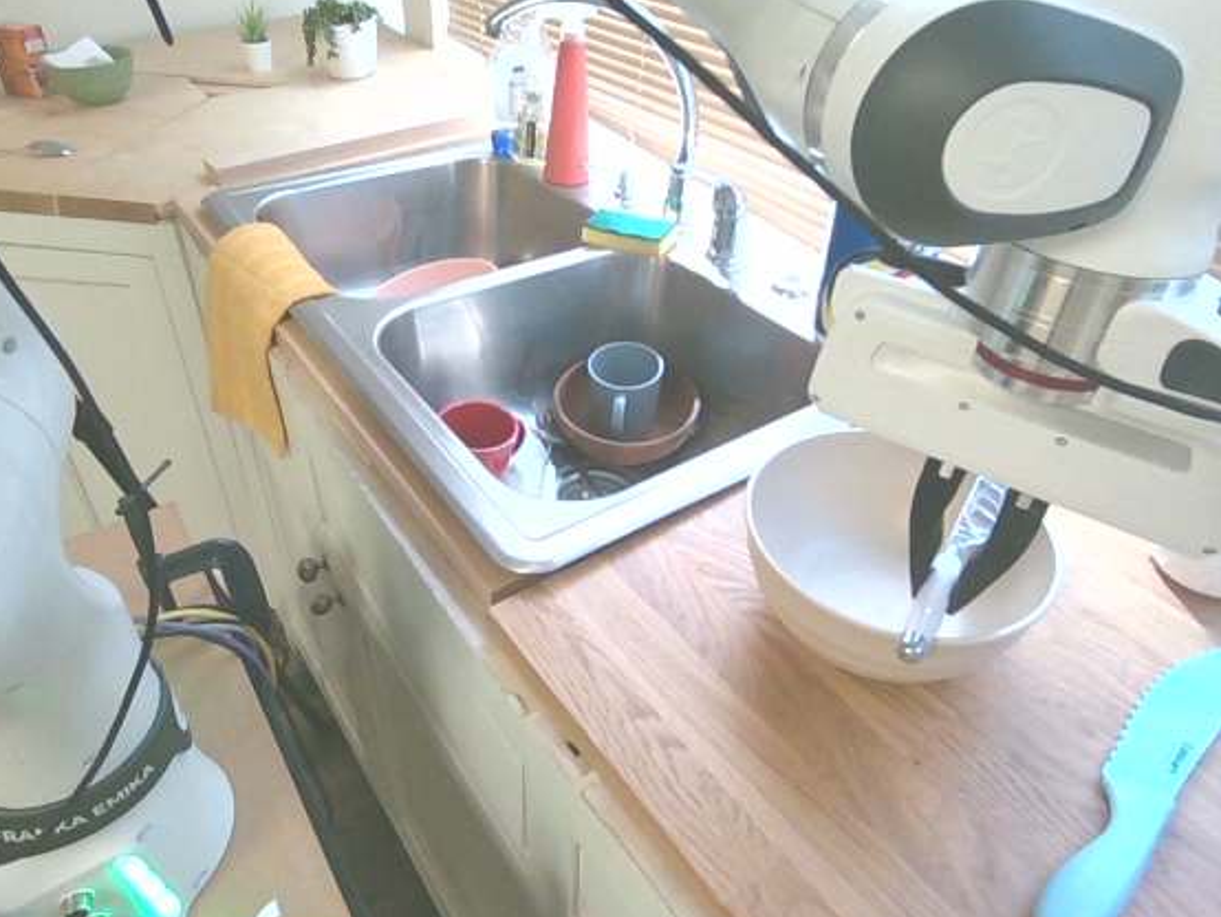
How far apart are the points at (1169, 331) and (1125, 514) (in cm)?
9.6
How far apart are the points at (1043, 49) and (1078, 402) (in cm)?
17.3
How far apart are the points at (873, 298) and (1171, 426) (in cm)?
13.3
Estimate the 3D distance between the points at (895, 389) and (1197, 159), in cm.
16.0
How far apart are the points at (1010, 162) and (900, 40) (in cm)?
5.5
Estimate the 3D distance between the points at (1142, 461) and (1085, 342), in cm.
7.0
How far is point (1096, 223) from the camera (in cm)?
31.5
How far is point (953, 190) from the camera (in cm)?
29.8
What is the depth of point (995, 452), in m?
0.418
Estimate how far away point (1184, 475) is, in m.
0.371
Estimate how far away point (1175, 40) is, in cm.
28.9
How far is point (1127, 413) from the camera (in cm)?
36.8
